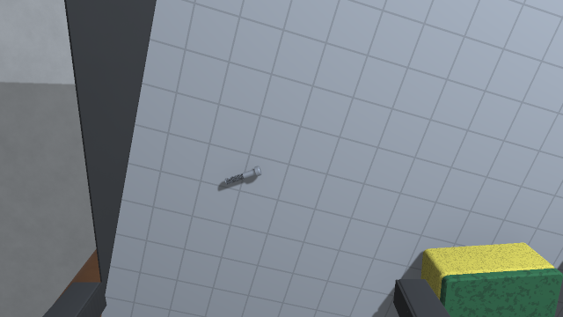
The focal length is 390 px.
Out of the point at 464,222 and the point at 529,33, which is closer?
the point at 529,33

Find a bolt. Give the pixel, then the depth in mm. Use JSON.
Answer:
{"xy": [244, 175], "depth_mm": 239}

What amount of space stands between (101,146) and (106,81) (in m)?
0.040

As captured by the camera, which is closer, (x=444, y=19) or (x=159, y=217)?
(x=444, y=19)

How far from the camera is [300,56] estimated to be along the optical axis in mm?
223

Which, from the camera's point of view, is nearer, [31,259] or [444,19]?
[444,19]

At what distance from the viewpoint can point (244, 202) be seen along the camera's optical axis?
250 mm

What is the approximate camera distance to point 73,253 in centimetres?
110.7

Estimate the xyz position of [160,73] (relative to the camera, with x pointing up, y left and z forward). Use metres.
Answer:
(0.049, 0.070, 0.223)

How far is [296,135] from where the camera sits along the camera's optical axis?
237 millimetres

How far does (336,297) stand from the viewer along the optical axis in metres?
0.276

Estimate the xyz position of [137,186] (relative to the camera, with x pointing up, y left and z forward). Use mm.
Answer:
(-17, 90, 244)

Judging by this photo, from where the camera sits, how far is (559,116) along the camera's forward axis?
0.789 feet

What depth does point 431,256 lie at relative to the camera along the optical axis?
0.256 metres

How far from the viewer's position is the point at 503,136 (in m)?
0.243

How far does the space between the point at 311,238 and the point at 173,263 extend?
9.5 centimetres

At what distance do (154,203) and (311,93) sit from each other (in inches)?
4.78
